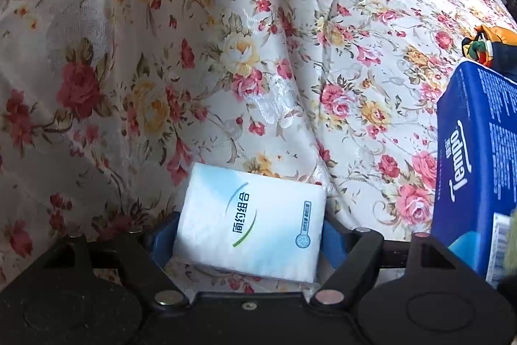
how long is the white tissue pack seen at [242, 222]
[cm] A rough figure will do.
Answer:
6cm
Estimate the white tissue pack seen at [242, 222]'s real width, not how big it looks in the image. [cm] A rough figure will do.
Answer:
4cm
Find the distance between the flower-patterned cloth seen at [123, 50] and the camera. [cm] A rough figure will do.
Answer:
11cm
